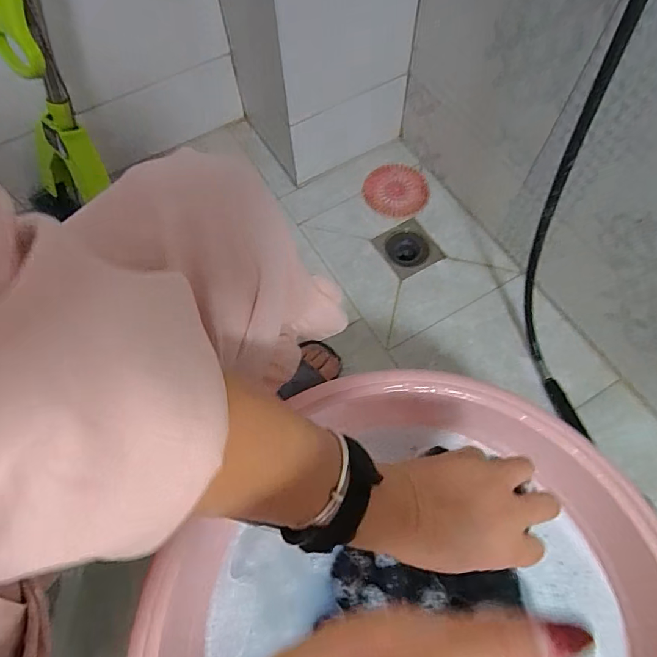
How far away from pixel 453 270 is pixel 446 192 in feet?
0.555

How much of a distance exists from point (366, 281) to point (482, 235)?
0.782 feet

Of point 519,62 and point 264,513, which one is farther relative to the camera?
point 519,62

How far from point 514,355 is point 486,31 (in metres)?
0.487

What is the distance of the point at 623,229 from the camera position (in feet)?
1.935

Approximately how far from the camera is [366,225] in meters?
0.865

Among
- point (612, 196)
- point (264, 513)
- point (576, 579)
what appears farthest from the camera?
point (612, 196)

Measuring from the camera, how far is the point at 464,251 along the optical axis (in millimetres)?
819

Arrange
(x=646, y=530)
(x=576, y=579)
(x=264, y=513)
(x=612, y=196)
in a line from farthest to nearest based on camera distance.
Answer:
(x=612, y=196) > (x=576, y=579) > (x=646, y=530) > (x=264, y=513)

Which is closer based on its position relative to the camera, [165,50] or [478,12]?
[478,12]

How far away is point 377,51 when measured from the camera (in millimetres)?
801

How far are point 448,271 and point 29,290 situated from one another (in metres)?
0.746

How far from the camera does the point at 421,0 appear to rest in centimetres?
69.1

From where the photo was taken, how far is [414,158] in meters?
0.910

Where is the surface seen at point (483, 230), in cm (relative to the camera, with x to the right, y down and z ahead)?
(29.1, -18.3, 83.3)

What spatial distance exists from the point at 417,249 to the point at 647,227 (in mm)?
382

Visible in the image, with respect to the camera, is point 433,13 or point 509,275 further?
point 509,275

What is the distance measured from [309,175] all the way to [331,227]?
11.9cm

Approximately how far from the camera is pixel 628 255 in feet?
1.972

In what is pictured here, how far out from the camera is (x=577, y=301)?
2.399ft

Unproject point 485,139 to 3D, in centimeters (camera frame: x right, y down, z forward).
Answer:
(26.4, -31.7, 74.6)

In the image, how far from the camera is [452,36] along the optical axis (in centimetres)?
70.1

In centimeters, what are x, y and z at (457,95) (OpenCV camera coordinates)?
(21.7, -39.1, 74.6)
